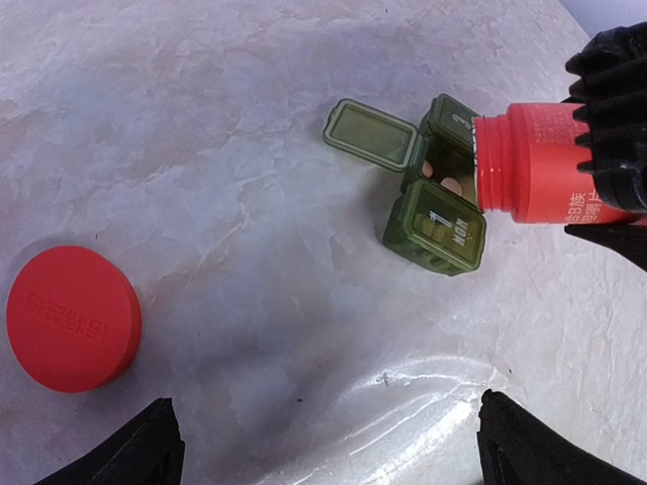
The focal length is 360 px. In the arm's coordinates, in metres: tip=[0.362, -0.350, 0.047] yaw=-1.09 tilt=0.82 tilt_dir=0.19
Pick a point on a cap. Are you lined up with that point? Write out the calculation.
Cap: pixel (73, 307)
Going straight down, the gripper lands at: (299, 404)
Offset right in the image: about -0.084 m
Offset up in the image: about 0.030 m
Image right, in the arm's axes = (cos(yaw), sin(yaw)) = (cos(-1.09), sin(-1.09)) = (0.462, -0.887)
Image up, in the arm's axes = (-sin(yaw), cos(yaw)) = (0.887, 0.462)
Move = offset right * image right + offset up * image up = -0.084 * (0.462, -0.887) + 0.030 * (0.887, 0.462) = (-0.012, 0.088) m
Target = tip + move = (0.362, -0.350) + (-0.012, 0.088) = (0.350, -0.262) m
Length of the move = sqrt((-0.012)^2 + 0.088^2) = 0.089 m
Lined up (within 0.02 m)? 0.089 >= 0.02, so no
